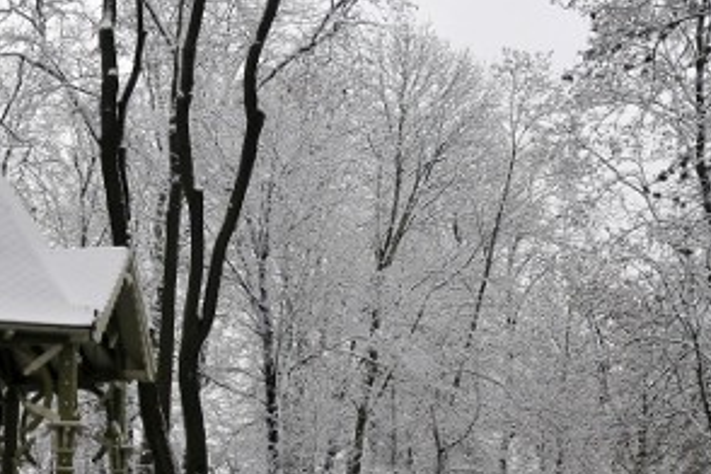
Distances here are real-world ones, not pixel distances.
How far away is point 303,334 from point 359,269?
3.04 meters

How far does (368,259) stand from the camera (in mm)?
33590

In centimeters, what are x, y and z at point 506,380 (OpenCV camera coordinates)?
(402, 385, 3867)

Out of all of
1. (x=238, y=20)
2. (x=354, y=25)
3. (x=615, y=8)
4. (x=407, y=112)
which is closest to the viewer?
(x=615, y=8)

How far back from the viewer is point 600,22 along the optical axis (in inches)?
526

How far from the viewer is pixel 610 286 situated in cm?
3611

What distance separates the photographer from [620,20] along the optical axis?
1397cm

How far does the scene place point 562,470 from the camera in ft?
147

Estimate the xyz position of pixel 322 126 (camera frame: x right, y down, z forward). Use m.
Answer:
(-0.72, -2.40, 31.32)

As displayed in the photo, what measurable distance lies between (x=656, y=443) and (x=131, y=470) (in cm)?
1723

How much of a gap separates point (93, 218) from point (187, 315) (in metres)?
11.4

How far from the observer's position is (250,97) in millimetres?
22787

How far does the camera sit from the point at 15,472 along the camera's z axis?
17.2 meters

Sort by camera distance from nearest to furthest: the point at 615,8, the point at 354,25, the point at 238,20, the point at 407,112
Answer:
1. the point at 615,8
2. the point at 354,25
3. the point at 238,20
4. the point at 407,112

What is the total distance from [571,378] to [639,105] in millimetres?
12565

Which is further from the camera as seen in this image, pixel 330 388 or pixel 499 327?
pixel 499 327

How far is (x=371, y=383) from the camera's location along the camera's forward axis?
32.2 meters

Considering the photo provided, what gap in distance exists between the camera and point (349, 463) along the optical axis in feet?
101

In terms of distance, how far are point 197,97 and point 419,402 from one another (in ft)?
30.5

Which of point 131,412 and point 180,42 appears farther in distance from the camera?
point 131,412

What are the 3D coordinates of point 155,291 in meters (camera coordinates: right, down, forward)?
(-4.38, 1.19, 31.21)

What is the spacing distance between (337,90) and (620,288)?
9376 mm
